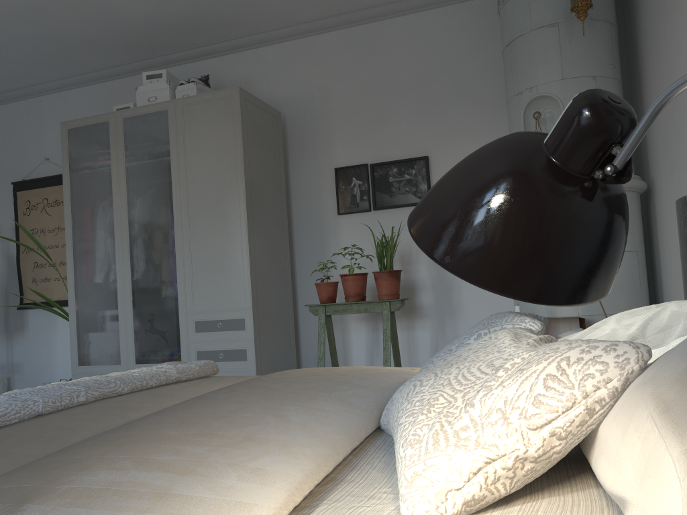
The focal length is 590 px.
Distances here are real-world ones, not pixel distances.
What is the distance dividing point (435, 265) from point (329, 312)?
83cm

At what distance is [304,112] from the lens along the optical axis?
14.4 feet

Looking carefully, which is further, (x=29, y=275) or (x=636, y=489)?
(x=29, y=275)

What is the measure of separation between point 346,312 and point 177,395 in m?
2.07

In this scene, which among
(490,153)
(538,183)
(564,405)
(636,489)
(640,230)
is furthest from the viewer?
(640,230)

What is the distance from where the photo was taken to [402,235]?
163 inches

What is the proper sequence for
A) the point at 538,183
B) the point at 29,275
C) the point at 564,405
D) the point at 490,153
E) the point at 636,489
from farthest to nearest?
1. the point at 29,275
2. the point at 564,405
3. the point at 636,489
4. the point at 490,153
5. the point at 538,183

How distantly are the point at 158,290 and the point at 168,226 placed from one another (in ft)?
2.39

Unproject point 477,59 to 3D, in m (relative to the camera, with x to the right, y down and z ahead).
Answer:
(0.90, -1.41, 4.00)

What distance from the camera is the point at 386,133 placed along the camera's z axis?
4.20m

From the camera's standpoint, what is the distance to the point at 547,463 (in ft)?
2.49

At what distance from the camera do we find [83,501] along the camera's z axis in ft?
2.67

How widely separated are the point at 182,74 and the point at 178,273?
1.84 meters

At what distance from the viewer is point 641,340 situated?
1066mm

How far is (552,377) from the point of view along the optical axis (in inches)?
29.9

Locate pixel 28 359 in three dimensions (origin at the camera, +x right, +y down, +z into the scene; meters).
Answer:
(-2.76, 0.80, 5.22)

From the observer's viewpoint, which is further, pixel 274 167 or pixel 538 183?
pixel 274 167

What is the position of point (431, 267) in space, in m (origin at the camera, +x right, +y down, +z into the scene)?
(0.60, 0.00, 4.07)

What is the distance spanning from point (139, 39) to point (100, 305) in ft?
10.4

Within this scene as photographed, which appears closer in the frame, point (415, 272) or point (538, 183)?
point (538, 183)

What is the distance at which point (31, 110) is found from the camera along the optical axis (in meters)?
5.28

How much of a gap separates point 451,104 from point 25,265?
3864mm

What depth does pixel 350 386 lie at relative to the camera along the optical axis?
139 cm
